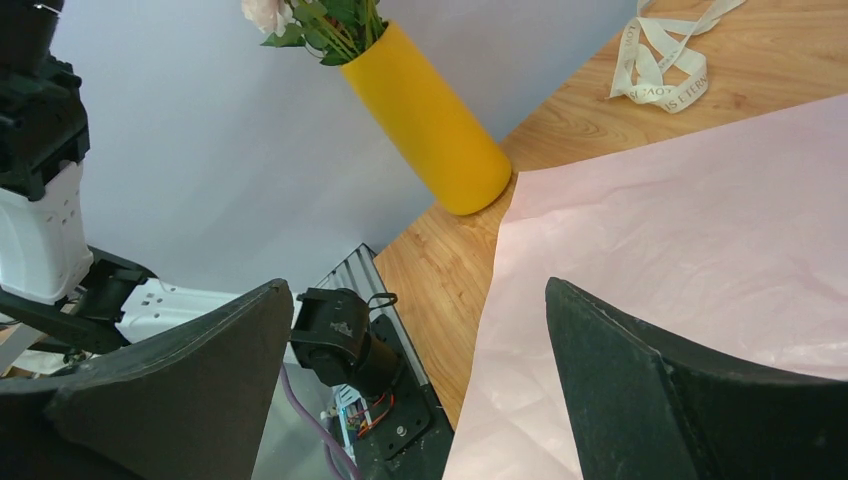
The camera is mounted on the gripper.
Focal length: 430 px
Q: The gripper tips — how far from the paper near 690,225? I need it in m.
A: Something like 0.370 metres.
Q: Measure the sideways offset of the vase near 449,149 from the jaws. I need it in m.
A: Just about 0.044 metres to the right.
Q: What is the remaining forward travel for the fingers to reach the vase? I need it in m.
A: Something like 0.372 metres.
